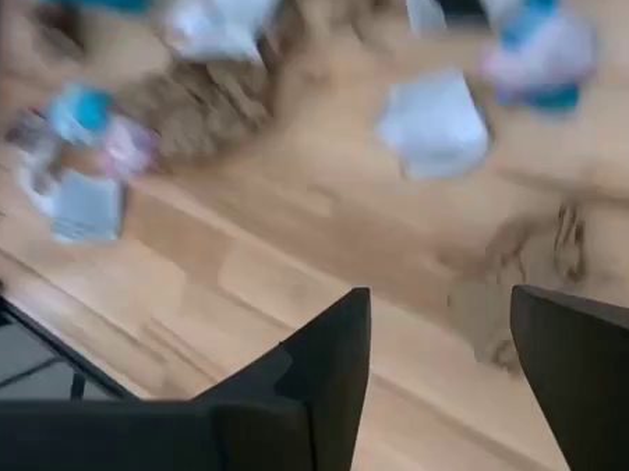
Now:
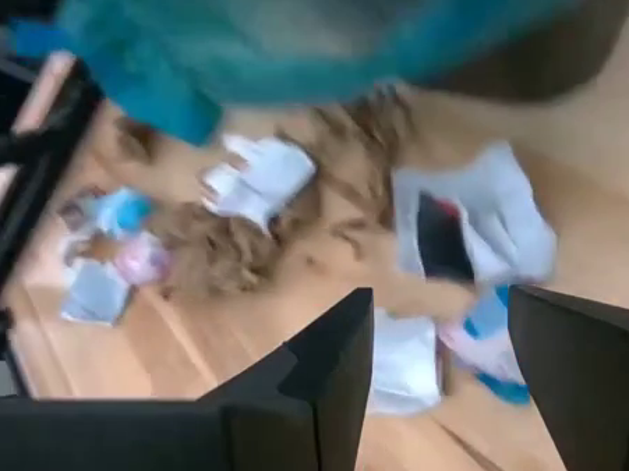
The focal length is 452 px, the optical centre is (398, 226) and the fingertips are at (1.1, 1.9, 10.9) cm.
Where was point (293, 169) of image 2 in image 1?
out of view
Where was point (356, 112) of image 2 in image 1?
out of view
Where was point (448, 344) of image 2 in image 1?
[484, 81]
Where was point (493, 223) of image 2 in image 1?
out of view
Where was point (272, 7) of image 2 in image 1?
out of view
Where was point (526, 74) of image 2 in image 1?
out of view
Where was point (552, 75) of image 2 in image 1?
out of view
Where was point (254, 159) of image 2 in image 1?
out of view
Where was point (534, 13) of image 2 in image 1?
out of view
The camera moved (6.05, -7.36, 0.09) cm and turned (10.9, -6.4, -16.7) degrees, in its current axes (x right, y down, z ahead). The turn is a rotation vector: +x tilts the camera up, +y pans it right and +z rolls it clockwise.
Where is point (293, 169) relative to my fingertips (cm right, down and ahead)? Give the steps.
Match in image 1: out of view, so can't triangulate
Depth by eye ~ 31.5 cm
Right of the camera = (x - centre x) * depth / focal length = (293 - 398) * 31.5 / 452 = -7.3 cm
Down from the camera = (y - centre y) * depth / focal length = (169 - 226) * 31.5 / 452 = -4.0 cm
From the fingertips = (right, down, depth) - fingertips = (-7.3, -4.0, 31.5) - (1.1, 1.9, 10.9) = (-8.4, -5.9, 20.6) cm
If I closed now, would that point be between the fingertips? no
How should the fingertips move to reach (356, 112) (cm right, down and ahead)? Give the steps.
Match in image 1: out of view, so can't triangulate
Depth by eye ~ 28.9 cm
Right of the camera = (x - centre x) * depth / focal length = (356 - 398) * 28.9 / 452 = -2.7 cm
Down from the camera = (y - centre y) * depth / focal length = (112 - 226) * 28.9 / 452 = -7.3 cm
From the fingertips = (right, down, depth) - fingertips = (-2.7, -7.3, 28.9) - (1.1, 1.9, 10.9) = (-3.8, -9.2, 18.0) cm
If I closed now, would that point be between the fingertips? no
